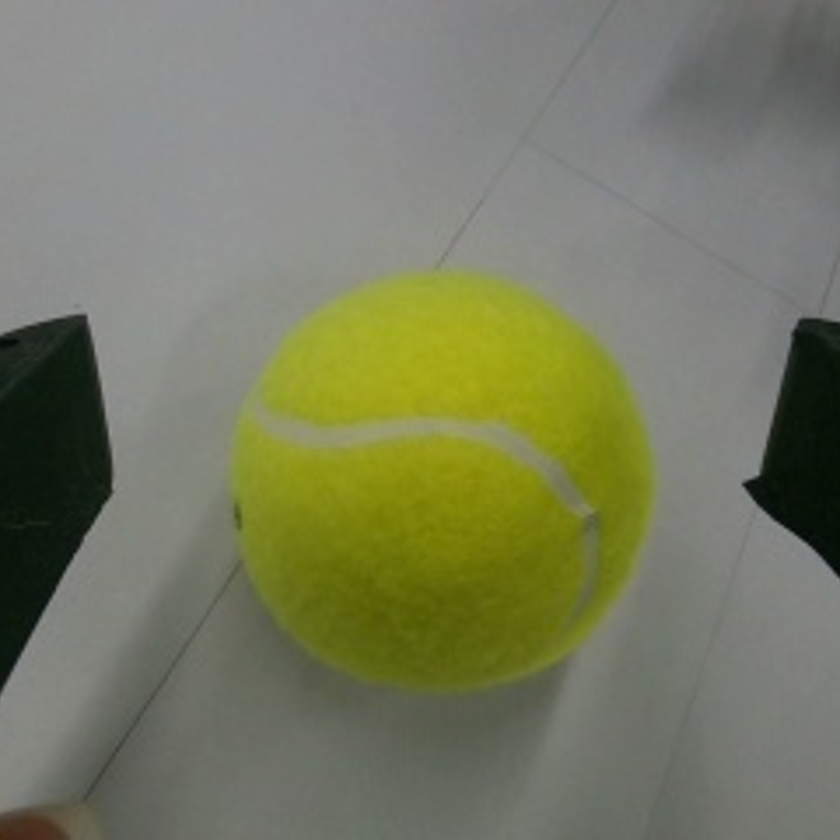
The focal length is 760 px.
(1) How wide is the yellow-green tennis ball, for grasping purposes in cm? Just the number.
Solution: 6.0
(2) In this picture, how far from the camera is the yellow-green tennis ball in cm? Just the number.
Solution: 9.4
